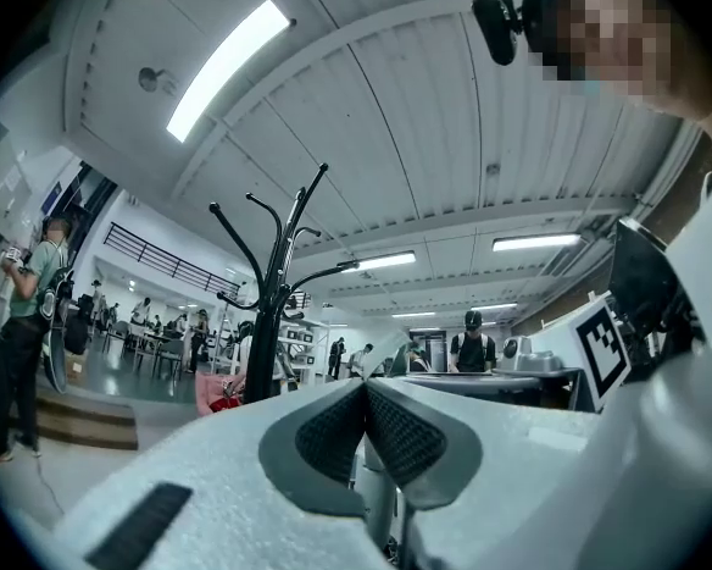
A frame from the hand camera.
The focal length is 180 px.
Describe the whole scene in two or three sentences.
A wide-angle view from just behind a gripper looks out over a large indoor space with a pale ribbed ceiling and bright strip lights. A dark stand with curved arms rises near the middle, and several people are standing around the room among tables and chairs. A black-and-white square marker is visible on the right.
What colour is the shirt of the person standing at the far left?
Green
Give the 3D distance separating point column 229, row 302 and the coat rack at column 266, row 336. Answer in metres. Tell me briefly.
The distance is about 0.13 m.
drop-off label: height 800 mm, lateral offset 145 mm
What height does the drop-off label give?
800 mm
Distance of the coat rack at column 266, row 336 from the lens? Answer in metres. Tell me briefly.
Estimated at 0.37 m.
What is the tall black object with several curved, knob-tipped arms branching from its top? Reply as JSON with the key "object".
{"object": "coat rack"}
